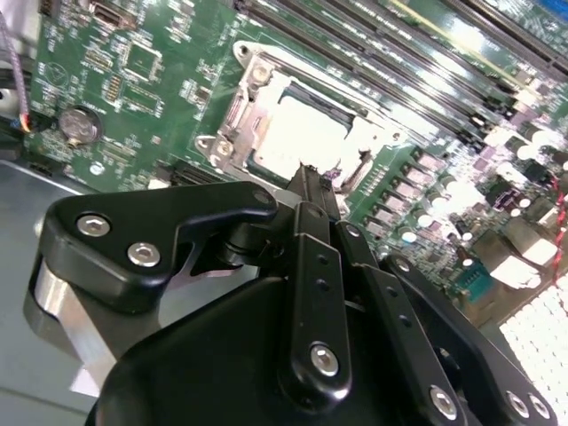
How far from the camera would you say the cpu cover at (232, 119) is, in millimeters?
about 189 millimeters
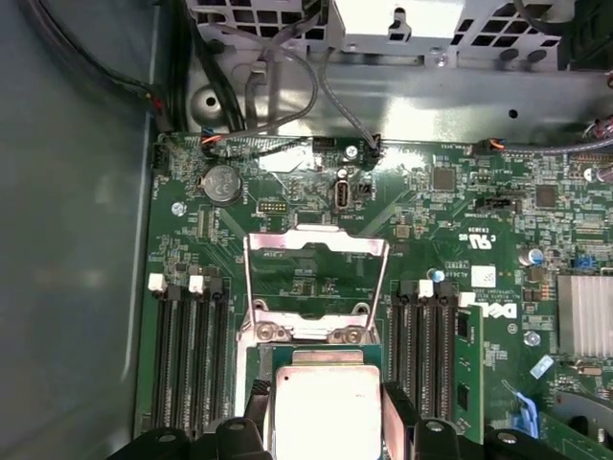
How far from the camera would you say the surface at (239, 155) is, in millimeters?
about 213 millimeters
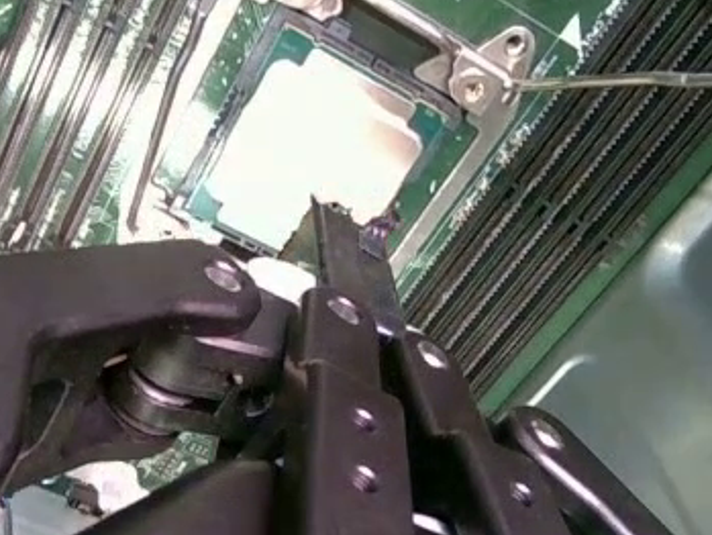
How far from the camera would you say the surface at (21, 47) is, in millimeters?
about 181 millimeters
